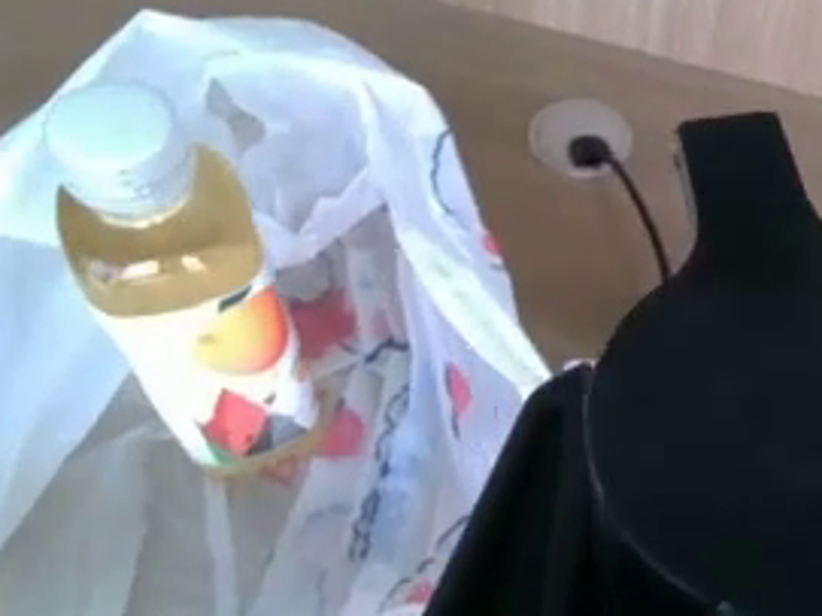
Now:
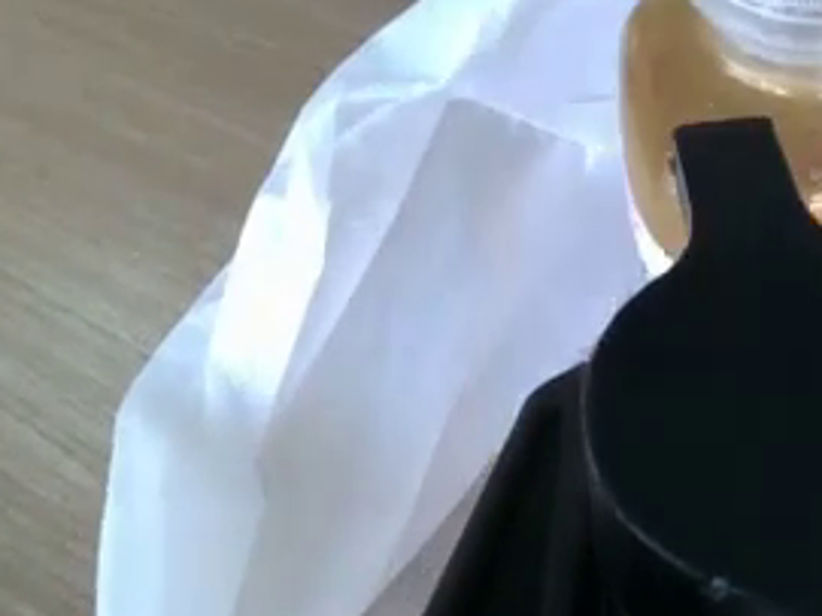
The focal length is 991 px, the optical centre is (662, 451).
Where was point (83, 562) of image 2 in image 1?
out of view
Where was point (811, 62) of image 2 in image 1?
[136, 213]
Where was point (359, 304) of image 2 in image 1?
out of view
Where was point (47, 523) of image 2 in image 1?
out of view
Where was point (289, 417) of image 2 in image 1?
out of view
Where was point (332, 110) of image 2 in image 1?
out of view
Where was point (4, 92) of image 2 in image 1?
out of view
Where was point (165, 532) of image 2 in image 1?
out of view
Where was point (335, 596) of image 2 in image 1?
out of view
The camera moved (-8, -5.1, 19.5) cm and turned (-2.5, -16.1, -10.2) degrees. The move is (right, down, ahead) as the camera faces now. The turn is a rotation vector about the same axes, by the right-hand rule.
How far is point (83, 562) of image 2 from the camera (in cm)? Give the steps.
Match in image 1: out of view, so can't triangulate
Estimated depth ≈ 26.6 cm
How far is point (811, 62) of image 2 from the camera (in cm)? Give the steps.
Match in image 1: (136, 213)
Lens distortion: small
Without the rotation = (136, 213) rotated by (2.5, 16.1, 10.2) degrees = (497, 132)
Disparity in x = 497 - 811 = -314 px
Pixels from centre = 497 - 662 = -165 px
Depth = (focal length · move right - pixels from centre · move ahead) / disparity = (991 · (-8) - (-165) · 19.5) / (-314) = (-7928 - (-3217.5)) / (-314) = -4710.5 / (-314) = 15.0 cm
